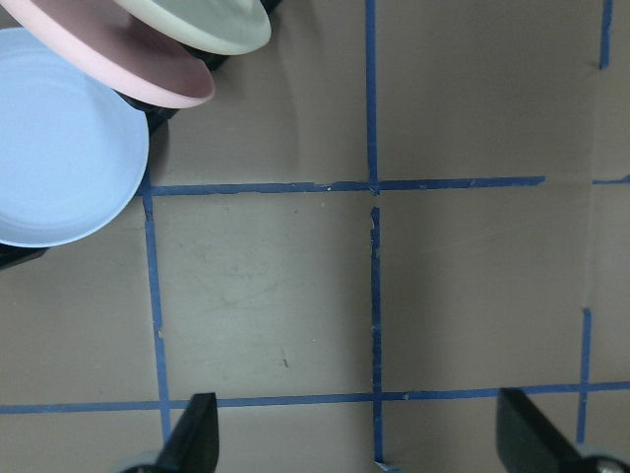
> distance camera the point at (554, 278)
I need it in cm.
51.3
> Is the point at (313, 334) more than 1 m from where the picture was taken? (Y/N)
N
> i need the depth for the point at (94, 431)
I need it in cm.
53.2
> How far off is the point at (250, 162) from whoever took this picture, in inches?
18.8
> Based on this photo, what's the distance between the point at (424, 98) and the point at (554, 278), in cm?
24.7
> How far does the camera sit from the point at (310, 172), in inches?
19.0
